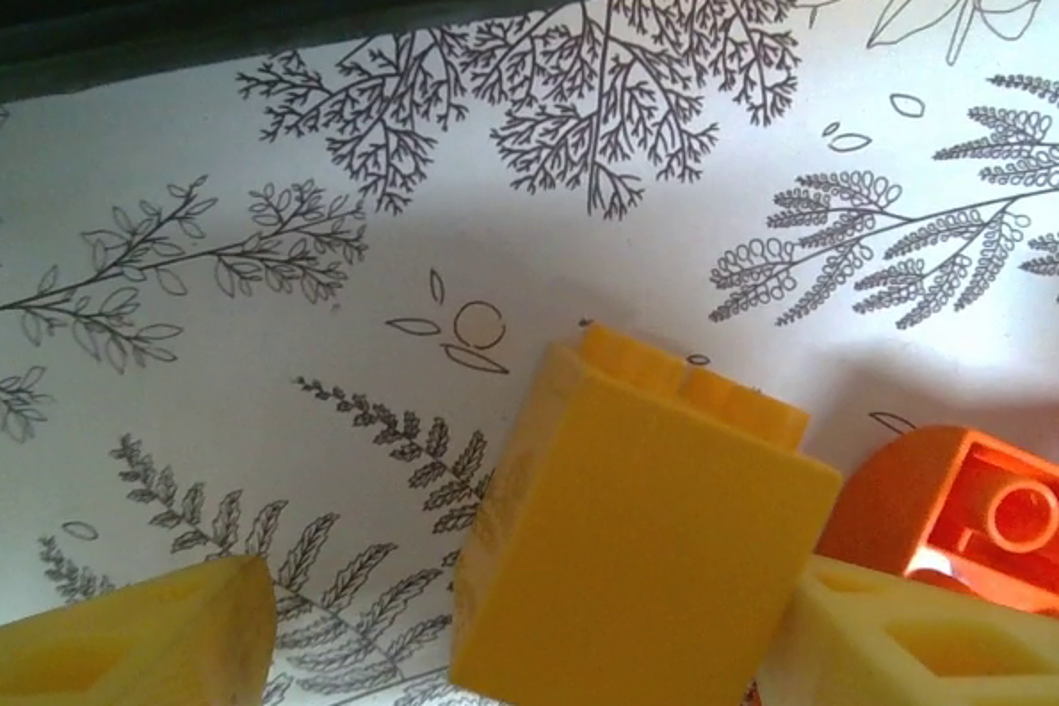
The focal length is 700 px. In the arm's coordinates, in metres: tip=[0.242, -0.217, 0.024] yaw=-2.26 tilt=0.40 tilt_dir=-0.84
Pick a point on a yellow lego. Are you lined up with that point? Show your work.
Yellow lego: at (632, 543)
Going straight down, the gripper lands at: (508, 583)
Gap right in the picture ≈ 0.013 m
Gap up in the picture ≈ 0.013 m
Picture right, in the arm's axes = (cos(yaw), sin(yaw)) = (cos(-2.26), sin(-2.26)) = (-0.636, -0.772)
Picture up, in the arm's axes = (-sin(yaw), cos(yaw)) = (0.772, -0.636)
Move = gap right · picture right + gap up · picture up = 0.013 · (-0.636, -0.772) + 0.013 · (0.772, -0.636) = (0.002, -0.018) m
New position = tip + move = (0.242, -0.217) + (0.002, -0.018) = (0.244, -0.235) m
Length of the move = √(0.002² + (-0.018)²) = 0.018 m
Lined up (within 0.02 m)? 0.018 < 0.02, so yes
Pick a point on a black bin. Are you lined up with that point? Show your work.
Black bin: at (187, 0)
Going straight down, the gripper lands at: (508, 583)
Gap right in the picture ≈ -0.032 m
Gap up in the picture ≈ 0.069 m
Picture right, in the arm's axes = (cos(yaw), sin(yaw)) = (cos(-2.26), sin(-2.26)) = (-0.636, -0.772)
Picture up, in the arm's axes = (-sin(yaw), cos(yaw)) = (0.772, -0.636)
Move = gap right · picture right + gap up · picture up = -0.032 · (-0.636, -0.772) + 0.069 · (0.772, -0.636) = (0.074, -0.019) m
New position = tip + move = (0.242, -0.217) + (0.074, -0.019) = (0.316, -0.236) m
Length of the move = √(0.074² + (-0.019)²) = 0.076 m
Lined up (within 0.02 m)? 0.076 ≥ 0.02, so no
